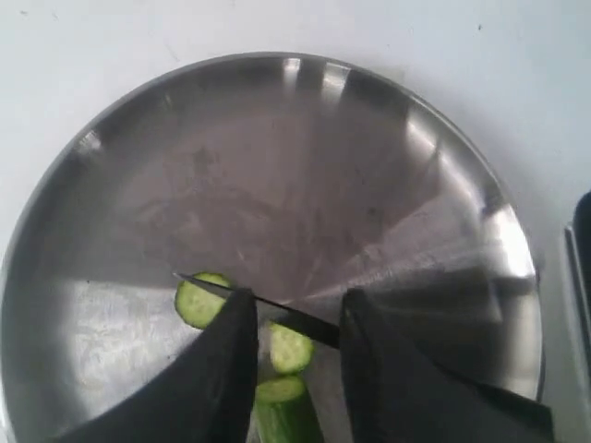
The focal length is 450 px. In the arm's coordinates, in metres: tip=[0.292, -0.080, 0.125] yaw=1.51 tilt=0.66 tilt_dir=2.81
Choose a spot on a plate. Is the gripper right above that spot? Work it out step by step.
Plate: pixel (278, 166)
Going straight down, the gripper lands at: (251, 324)
Gap right in the image ≈ 0.013 m
Gap up in the image ≈ 0.083 m
Image right, in the arm's axes = (cos(yaw), sin(yaw)) = (cos(1.51), sin(1.51)) = (0.061, 0.998)
Image up, in the arm's axes = (-sin(yaw), cos(yaw)) = (-0.998, 0.061)
Move = gap right * image right + gap up * image up = 0.013 * (0.061, 0.998) + 0.083 * (-0.998, 0.061) = (-0.082, 0.018) m
Target = tip + move = (0.292, -0.080) + (-0.082, 0.018) = (0.210, -0.062) m
Length of the move = sqrt((-0.082)^2 + 0.018^2) = 0.084 m
Lined up (within 0.02 m)? 0.084 >= 0.02, so no
